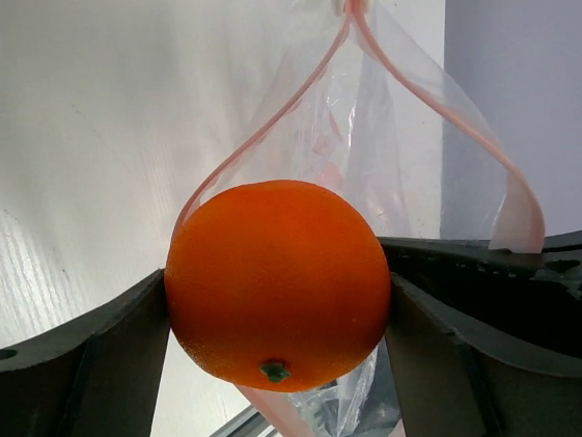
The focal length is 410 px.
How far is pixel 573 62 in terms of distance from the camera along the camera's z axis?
1.876 ft

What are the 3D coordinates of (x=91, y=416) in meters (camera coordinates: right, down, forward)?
(-0.040, 0.040, 0.079)

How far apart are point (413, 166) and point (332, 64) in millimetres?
231

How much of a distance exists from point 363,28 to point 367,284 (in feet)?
1.30

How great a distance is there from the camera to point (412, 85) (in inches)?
21.51

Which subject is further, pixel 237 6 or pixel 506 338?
pixel 237 6

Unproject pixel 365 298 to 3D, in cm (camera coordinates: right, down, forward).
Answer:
(2.2, 2.3, 11.8)

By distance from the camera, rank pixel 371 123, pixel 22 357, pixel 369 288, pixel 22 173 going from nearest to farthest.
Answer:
pixel 22 357
pixel 369 288
pixel 22 173
pixel 371 123

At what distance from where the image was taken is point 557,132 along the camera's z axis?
60.9 cm

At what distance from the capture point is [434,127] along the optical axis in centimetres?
62.1

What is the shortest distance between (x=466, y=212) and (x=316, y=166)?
0.43 m

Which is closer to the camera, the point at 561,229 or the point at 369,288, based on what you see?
the point at 369,288

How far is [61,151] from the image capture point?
10.12 inches

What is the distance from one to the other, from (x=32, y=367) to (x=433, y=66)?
622 mm

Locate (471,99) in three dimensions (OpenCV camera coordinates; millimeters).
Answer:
(300, -199, 678)

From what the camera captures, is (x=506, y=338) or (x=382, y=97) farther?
(x=382, y=97)

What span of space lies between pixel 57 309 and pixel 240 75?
0.23 meters

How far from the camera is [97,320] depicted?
0.306 ft

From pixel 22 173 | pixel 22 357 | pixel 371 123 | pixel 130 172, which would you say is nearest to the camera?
pixel 22 357

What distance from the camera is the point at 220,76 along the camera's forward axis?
1.094ft

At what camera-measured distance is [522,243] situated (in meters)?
0.14

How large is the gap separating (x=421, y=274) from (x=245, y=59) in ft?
0.88

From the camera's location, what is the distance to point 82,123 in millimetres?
263
